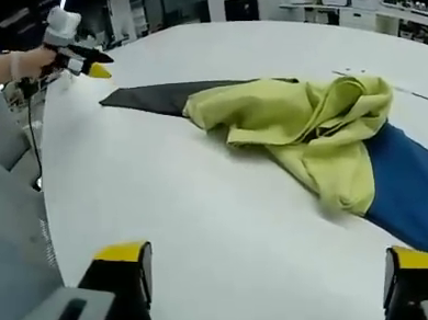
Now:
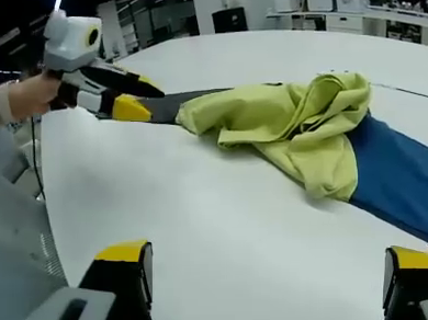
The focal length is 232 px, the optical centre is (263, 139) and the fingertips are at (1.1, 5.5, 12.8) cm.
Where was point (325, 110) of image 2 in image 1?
[344, 115]
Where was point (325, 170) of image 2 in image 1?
[341, 180]
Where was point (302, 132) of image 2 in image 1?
[318, 136]
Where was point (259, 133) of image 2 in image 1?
[272, 134]
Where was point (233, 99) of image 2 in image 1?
[246, 95]
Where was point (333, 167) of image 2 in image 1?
[349, 177]
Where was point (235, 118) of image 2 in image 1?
[247, 116]
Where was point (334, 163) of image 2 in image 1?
[350, 174]
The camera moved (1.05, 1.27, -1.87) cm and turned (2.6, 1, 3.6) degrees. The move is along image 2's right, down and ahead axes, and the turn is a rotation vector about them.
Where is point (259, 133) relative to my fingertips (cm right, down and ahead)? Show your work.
In image 1: (272, 134)
Lens distortion: small
With the camera's turn undone = (272, 134) rotated by (-2.6, -1, -3.6) degrees = (268, 144)
Disparity in y = 144 - 133 = 11 px
Pixels from centre = 144 - 139 = 5 px
Depth = (focal length * move down - pixels from centre * move ahead) / disparity = (232 * 1.27 - 5 * (-1.87)) / 11 = (294.64 - (-9.35)) / 11 = 303.99 / 11 = 27.6 cm
Right of the camera = (x - centre x) * depth / focal length = (259 - 263) * 27.6 / 232 = -0.5 cm
Down from the camera = (y - centre y) * depth / focal length = (133 - 139) * 27.6 / 232 = -0.7 cm
Offset = (right, down, depth) - fingertips = (-0.5, -0.7, 27.6) - (1.1, 5.5, 12.8) = (-1.6, -6.2, 14.8) cm
Would closing now pinch that exact spot? no
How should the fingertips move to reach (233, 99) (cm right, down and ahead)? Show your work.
In image 1: (246, 95)
Lens distortion: small
With the camera's turn undone = (246, 95) rotated by (-2.6, -1, -3.6) degrees = (240, 107)
Disparity in y = 107 - 99 = 8 px, too small to triangulate
Estimated depth: about 28.5 cm
Right of the camera: about -3.8 cm
Down from the camera: about -5.1 cm
Offset = (right, down, depth) - fingertips = (-3.8, -5.1, 28.5) - (1.1, 5.5, 12.8) = (-4.9, -10.6, 15.7) cm
Would closing now pinch that exact spot? no
